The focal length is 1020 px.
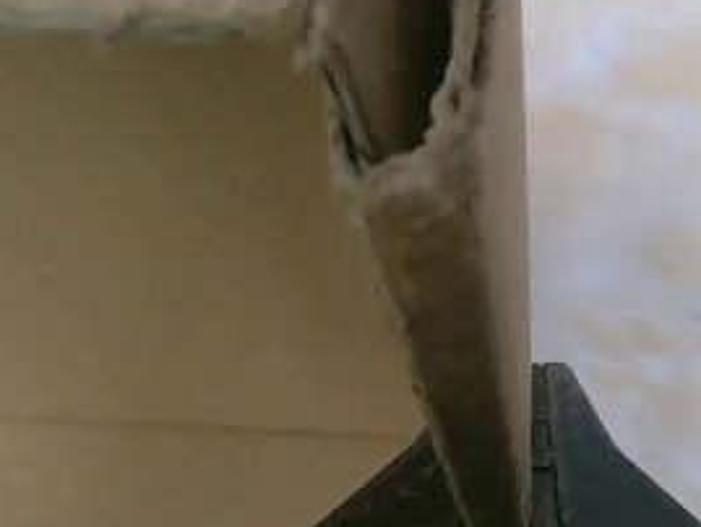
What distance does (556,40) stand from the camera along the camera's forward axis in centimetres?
24.7

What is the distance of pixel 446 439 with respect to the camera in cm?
7.7

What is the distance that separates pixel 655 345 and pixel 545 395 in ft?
0.326

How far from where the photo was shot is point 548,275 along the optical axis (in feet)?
0.752

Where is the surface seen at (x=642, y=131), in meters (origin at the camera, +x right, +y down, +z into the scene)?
(0.069, -0.031, 0.235)

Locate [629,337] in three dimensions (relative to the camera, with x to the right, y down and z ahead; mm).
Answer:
(62, 17, 221)

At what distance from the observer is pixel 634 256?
226 millimetres

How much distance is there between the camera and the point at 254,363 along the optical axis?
0.213m

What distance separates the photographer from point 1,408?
0.790ft

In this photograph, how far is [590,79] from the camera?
0.794 ft

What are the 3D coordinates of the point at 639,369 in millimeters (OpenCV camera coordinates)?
(64, 23, 218)

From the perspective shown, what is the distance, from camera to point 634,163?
23.3cm

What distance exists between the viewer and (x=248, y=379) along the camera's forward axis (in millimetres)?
218
